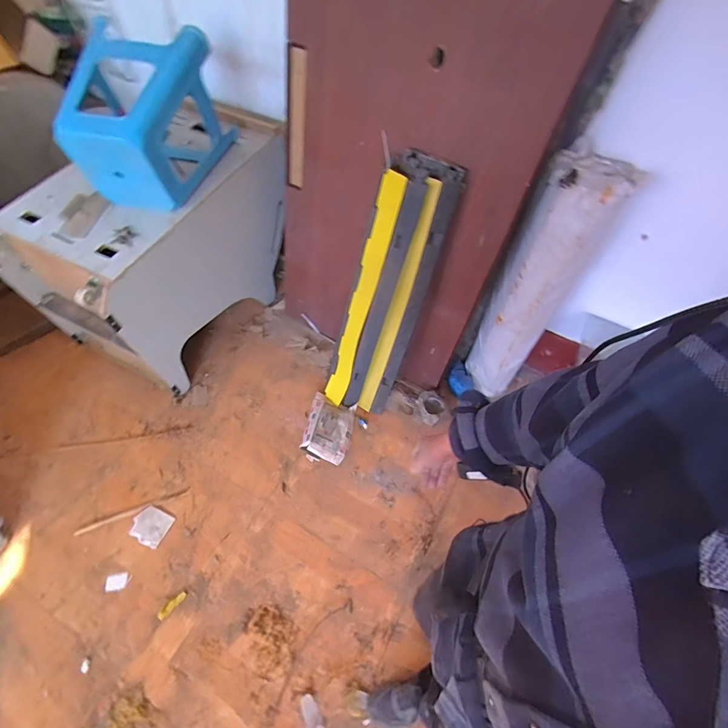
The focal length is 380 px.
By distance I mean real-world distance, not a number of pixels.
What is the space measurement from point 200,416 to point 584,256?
1534 millimetres

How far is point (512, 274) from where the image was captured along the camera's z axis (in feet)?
4.563

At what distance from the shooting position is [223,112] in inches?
57.13

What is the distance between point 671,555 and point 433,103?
1.228 meters

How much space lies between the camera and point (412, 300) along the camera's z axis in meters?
1.367

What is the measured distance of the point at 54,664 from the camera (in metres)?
1.064

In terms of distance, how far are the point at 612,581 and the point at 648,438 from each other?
8.4cm

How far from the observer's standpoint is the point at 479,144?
43.88 inches

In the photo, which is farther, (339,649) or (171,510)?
(171,510)

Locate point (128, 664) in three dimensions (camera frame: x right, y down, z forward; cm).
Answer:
(-67.6, 86.2, 107.9)

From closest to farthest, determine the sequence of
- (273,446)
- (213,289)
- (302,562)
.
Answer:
(302,562) → (273,446) → (213,289)

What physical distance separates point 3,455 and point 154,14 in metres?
1.822

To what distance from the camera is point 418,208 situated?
3.579 feet

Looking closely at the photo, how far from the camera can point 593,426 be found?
243 mm

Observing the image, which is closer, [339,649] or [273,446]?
[339,649]

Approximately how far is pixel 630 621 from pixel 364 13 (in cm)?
127.0

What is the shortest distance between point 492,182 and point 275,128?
0.868 meters

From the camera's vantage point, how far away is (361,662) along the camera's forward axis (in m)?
1.123

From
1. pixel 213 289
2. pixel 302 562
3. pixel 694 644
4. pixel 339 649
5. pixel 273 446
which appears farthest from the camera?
pixel 213 289

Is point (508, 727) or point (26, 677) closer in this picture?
point (508, 727)

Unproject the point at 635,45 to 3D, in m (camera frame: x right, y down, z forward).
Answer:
(0.634, -0.744, 0.878)

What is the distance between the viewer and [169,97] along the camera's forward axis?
3.755 feet

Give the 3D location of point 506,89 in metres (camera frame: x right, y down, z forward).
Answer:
(0.319, -0.614, 0.840)
